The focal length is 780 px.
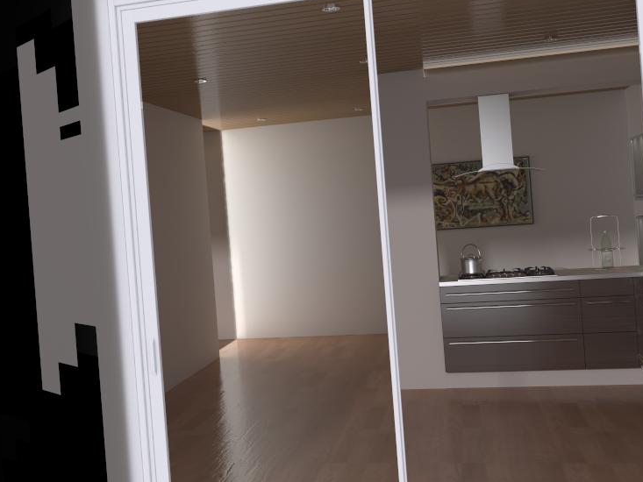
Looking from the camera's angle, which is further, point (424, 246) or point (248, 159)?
point (248, 159)

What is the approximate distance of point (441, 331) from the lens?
262 inches

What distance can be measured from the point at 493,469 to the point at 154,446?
212 cm

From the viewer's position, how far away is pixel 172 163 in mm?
7701

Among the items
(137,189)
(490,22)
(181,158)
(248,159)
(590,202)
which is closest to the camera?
(137,189)

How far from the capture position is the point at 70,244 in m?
3.48

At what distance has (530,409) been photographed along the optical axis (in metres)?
5.86

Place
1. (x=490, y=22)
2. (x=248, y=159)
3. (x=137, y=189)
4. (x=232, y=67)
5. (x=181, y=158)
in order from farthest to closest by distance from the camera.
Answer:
(x=248, y=159) > (x=181, y=158) > (x=232, y=67) > (x=490, y=22) > (x=137, y=189)

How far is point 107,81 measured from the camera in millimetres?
3410

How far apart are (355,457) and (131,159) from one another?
2570 mm

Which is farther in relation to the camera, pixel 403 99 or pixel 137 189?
pixel 403 99

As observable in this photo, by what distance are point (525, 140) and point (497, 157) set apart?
2.92 m

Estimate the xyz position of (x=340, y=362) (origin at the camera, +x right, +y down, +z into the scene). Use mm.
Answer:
(194, 1248, 8074)

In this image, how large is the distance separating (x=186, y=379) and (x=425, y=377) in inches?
96.0

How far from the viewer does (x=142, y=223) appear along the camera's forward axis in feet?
11.3

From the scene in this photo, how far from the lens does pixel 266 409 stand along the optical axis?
6.33m

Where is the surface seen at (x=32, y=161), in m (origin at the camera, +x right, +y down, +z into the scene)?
(-1.33, -0.36, 3.49)

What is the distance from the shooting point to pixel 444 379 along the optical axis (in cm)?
667

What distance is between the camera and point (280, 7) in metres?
4.20

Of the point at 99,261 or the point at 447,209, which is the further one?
the point at 447,209

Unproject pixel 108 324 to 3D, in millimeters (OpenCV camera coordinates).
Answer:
(-961, 378, 3469)

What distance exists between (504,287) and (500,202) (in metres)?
3.09

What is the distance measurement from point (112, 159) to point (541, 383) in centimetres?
441
